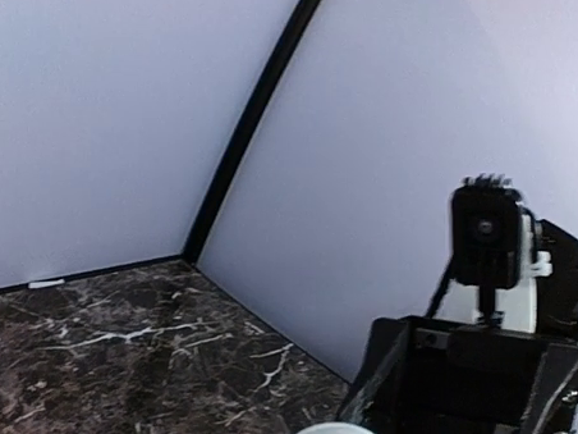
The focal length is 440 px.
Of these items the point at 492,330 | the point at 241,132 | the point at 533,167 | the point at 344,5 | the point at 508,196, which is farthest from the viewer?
the point at 241,132

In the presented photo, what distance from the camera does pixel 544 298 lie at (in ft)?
0.802

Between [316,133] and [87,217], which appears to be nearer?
[87,217]

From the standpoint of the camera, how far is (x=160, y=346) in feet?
2.025

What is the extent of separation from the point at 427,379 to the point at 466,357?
0.081 ft

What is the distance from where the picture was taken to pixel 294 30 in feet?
2.732

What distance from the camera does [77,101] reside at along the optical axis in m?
0.547

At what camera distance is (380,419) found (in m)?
0.190

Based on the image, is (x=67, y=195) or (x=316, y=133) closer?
(x=67, y=195)

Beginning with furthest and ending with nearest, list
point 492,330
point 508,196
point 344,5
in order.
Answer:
point 344,5 > point 492,330 > point 508,196

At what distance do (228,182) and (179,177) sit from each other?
0.425ft

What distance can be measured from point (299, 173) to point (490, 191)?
0.682 metres

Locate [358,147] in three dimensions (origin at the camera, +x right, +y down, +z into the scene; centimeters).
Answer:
(12.8, -12.8, 79.9)

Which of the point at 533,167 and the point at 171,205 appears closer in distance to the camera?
the point at 533,167

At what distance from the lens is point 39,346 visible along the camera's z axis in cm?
49.3

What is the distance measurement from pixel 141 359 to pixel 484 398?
0.500 m

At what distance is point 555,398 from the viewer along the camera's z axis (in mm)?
148

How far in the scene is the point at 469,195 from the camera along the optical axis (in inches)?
7.49

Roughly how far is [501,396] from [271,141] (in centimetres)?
75.4

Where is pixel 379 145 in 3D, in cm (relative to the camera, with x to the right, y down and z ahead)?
(16.2, -13.1, 77.9)

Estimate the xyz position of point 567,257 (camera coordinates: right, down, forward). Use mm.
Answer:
(177, 25, 240)

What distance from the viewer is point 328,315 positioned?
2.769ft

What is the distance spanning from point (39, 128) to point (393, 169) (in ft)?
1.904
